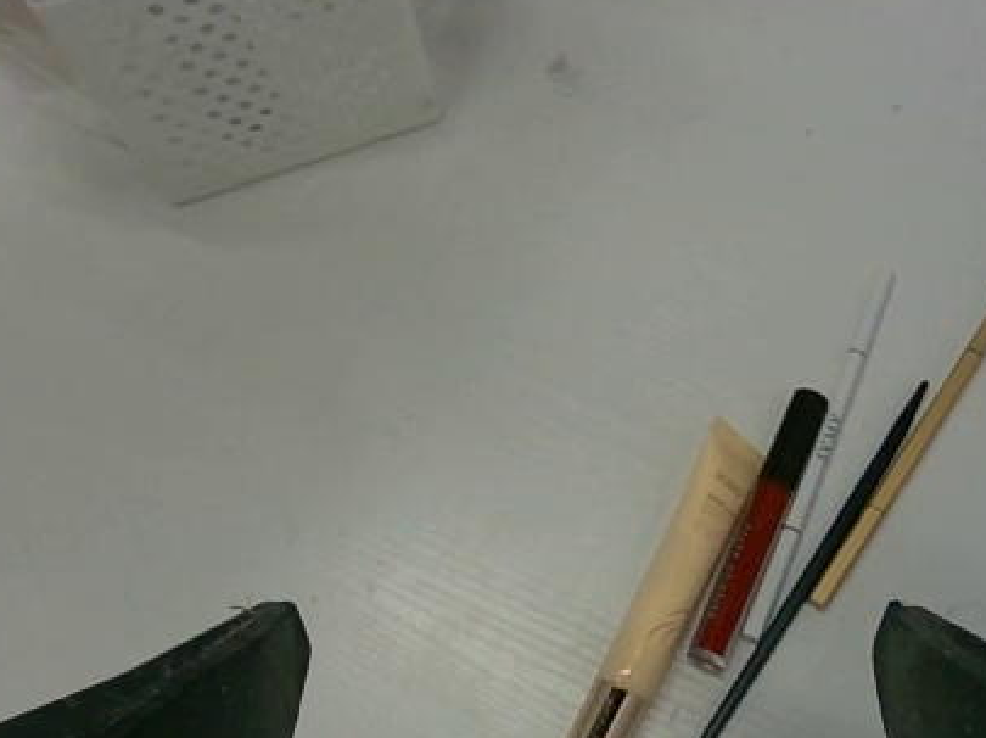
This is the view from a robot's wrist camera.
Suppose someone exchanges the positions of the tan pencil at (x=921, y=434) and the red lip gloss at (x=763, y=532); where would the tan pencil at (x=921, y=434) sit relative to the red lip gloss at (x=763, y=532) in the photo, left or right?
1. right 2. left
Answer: 2. left
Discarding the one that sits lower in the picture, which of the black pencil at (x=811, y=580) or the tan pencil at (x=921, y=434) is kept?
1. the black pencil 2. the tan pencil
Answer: 2. the tan pencil
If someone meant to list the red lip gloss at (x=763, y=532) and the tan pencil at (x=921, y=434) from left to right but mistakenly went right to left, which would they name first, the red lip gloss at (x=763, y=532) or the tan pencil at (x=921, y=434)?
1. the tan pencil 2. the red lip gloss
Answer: 1. the tan pencil
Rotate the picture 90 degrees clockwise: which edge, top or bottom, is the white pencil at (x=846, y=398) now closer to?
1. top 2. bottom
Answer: 2. bottom
